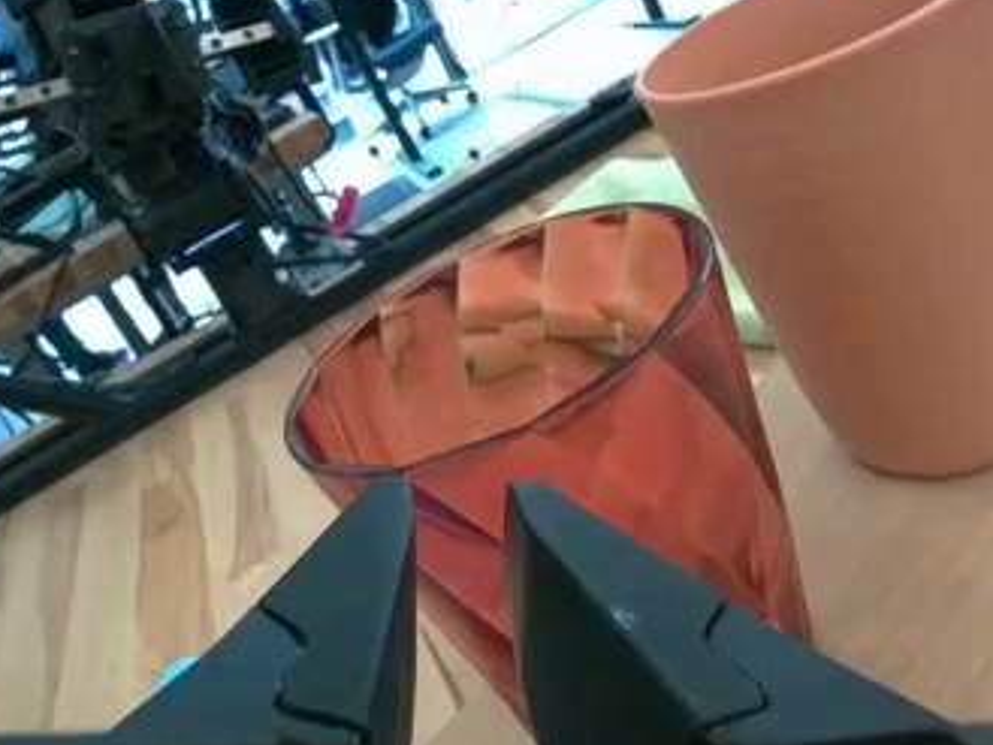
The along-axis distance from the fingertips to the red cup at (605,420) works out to 4.5 centimetres.
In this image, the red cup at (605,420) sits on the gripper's right.
